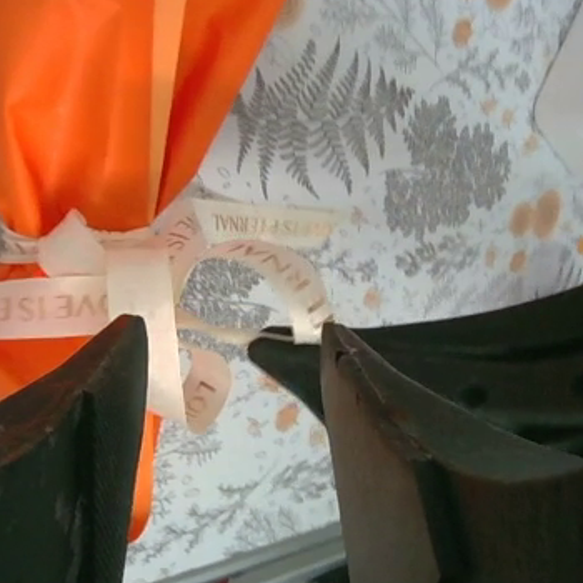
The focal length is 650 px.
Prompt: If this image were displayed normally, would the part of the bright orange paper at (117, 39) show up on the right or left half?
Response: left

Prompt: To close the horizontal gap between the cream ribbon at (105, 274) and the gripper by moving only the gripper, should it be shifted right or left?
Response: left

